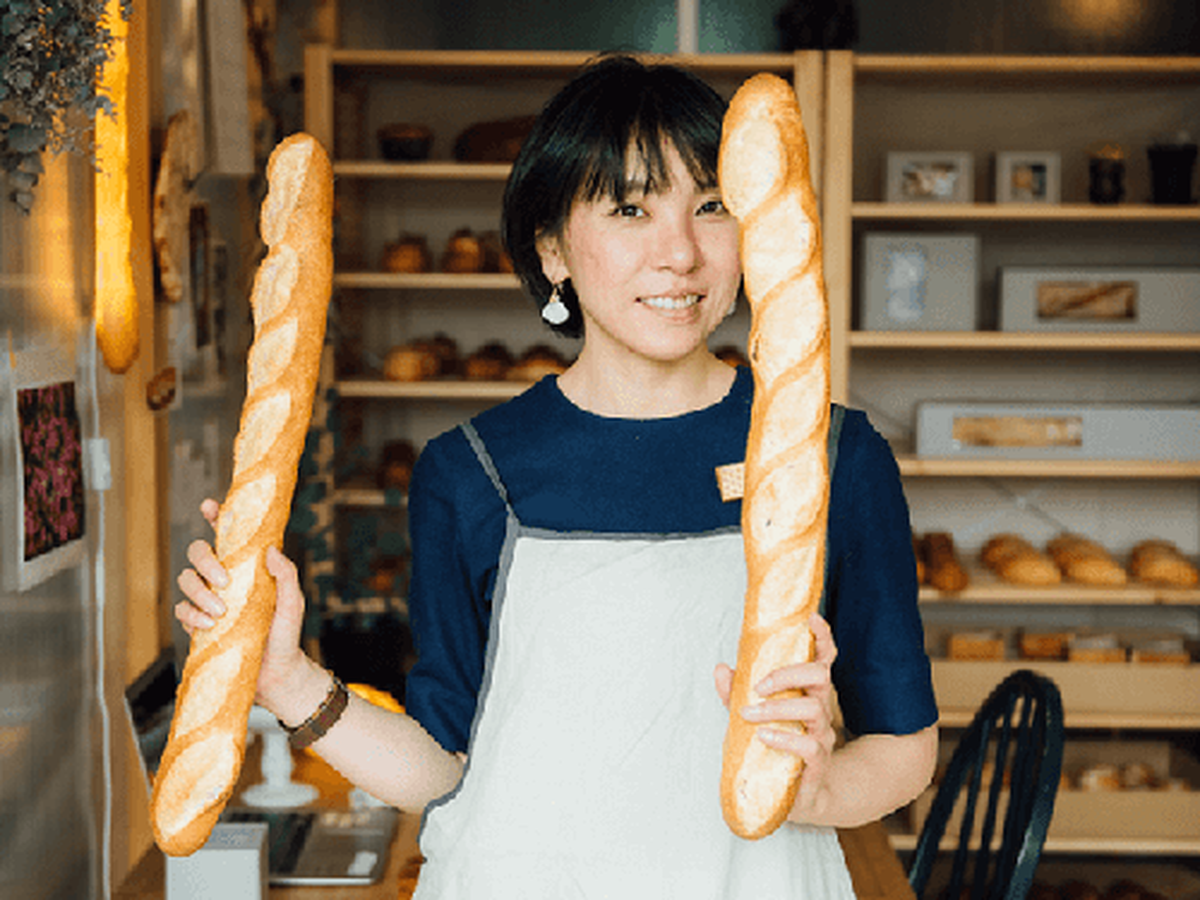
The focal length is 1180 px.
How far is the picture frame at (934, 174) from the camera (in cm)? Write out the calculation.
Opposite edges: (884, 176), (973, 176)
Actual size ≈ 24.3 cm
Size in the image = 973 - 884 = 89 px
Distance = focal length * actual size / size in the image = 1180 * 24.3 / 89 = 322.2 cm
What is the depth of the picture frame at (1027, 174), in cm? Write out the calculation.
Opposite edges: (995, 177), (1061, 177)
Actual size ≈ 18.1 cm
Size in the image = 1061 - 995 = 66 px
Distance = focal length * actual size / size in the image = 1180 * 18.1 / 66 = 323.6 cm
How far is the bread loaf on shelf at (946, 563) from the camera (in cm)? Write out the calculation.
Opposite edges: (936, 532), (951, 594)
Actual size ≈ 17.8 cm
Size in the image = sqrt((951 - 936)^2 + (594 - 532)^2) = 64 px
Distance = focal length * actual size / size in the image = 1180 * 17.8 / 64 = 328.2 cm
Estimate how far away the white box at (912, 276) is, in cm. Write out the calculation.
Opposite edges: (859, 281), (978, 281)
Actual size ≈ 32.4 cm
Size in the image = 978 - 859 = 119 px
Distance = focal length * actual size / size in the image = 1180 * 32.4 / 119 = 321.3 cm
